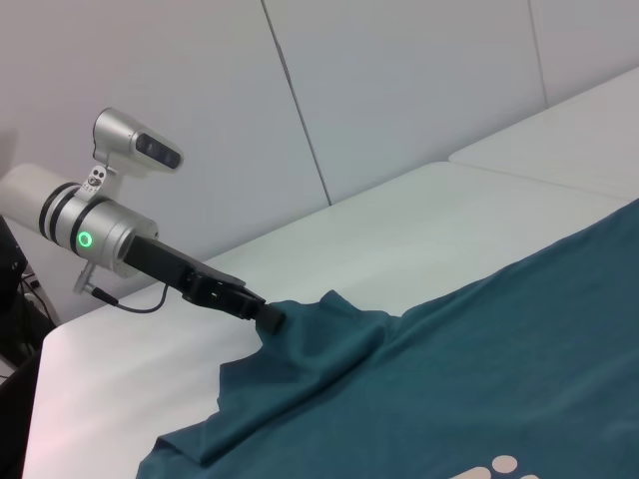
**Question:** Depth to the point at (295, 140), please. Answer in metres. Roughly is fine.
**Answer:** 0.83

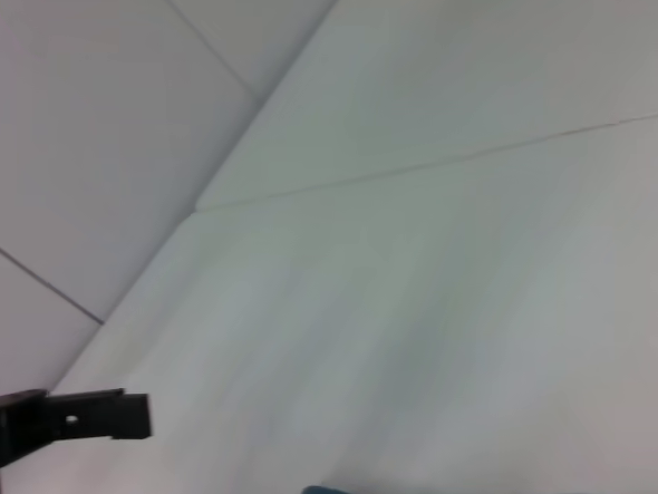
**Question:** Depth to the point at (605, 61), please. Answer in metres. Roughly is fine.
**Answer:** 0.47

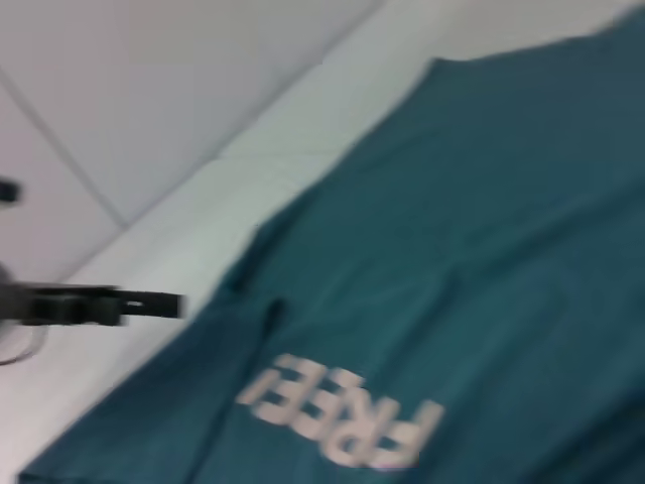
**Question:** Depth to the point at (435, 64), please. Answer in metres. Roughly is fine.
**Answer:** 0.81

